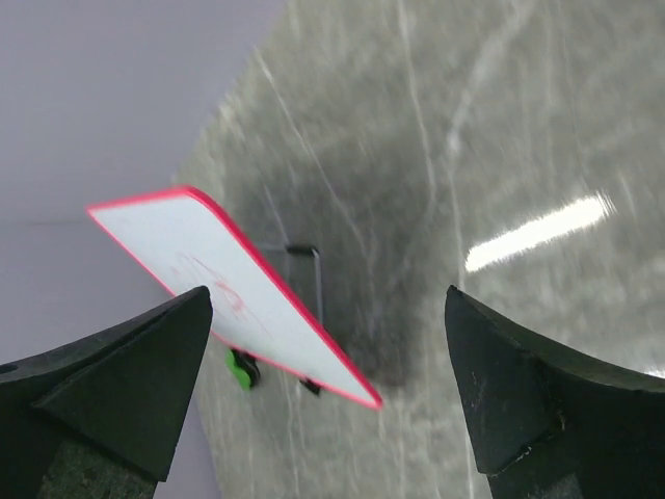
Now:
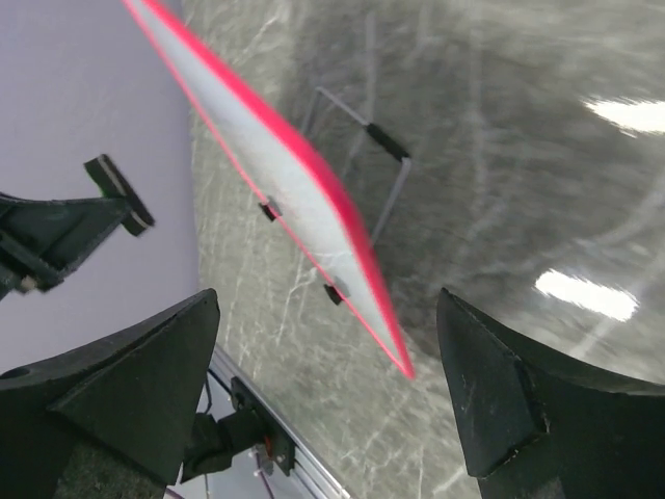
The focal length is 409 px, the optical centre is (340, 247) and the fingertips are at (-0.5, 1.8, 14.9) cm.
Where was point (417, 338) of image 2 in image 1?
[381, 380]
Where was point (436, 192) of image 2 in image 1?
[340, 260]
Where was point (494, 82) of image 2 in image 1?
[335, 178]
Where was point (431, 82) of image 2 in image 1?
[308, 199]
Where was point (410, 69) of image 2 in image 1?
[296, 199]
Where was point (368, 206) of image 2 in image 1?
[309, 302]
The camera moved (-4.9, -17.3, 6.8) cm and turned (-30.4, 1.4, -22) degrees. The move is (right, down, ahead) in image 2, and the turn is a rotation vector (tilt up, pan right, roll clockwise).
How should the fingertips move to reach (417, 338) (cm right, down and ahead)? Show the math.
In image 1: (381, 380)
Lens distortion: small
Corrected for the turn = (381, 380) rotated by (30.4, -1.4, 22) degrees = (360, 166)
Parallax in y = 166 - 338 = -172 px
Pixels from centre = 166 - 247 = -81 px
Depth = (focal length * move down - pixels from centre * move ahead) / parallax = (409 * (-17.3) - (-81) * 6.8) / (-172) = (-7075.7 - (-550.8)) / (-172) = -6524.9 / (-172) = 37.9 cm
Right of the camera = (x - centre x) * depth / focal length = (417 - 340) * 37.9 / 409 = 7.1 cm
Down from the camera = (y - centre y) * depth / focal length = (338 - 247) * 37.9 / 409 = 8.4 cm
Offset = (right, down, depth) - fingertips = (7.1, 8.4, 37.9) - (-0.5, 1.8, 14.9) = (7.6, 6.6, 23.0) cm
Is that point where the fingertips would close? no
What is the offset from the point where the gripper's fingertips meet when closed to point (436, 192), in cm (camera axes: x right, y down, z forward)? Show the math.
In image 1: (340, 260)
Lens distortion: small
Corrected for the turn = (340, 260) rotated by (30.4, -1.4, 22) degrees = (370, 27)
Parallax in y = 27 - 192 = -165 px
Pixels from centre = 27 - 247 = -220 px
Depth = (focal length * move down - pixels from centre * move ahead) / parallax = (409 * (-17.3) - (-220) * 6.8) / (-165) = (-7075.7 - (-1496)) / (-165) = -5579.7 / (-165) = 33.8 cm
Right of the camera = (x - centre x) * depth / focal length = (436 - 340) * 33.8 / 409 = 7.9 cm
Down from the camera = (y - centre y) * depth / focal length = (192 - 247) * 33.8 / 409 = -4.5 cm
Offset = (right, down, depth) - fingertips = (7.9, -4.5, 33.8) - (-0.5, 1.8, 14.9) = (8.4, -6.3, 18.9) cm
Is that point where the fingertips would close? no
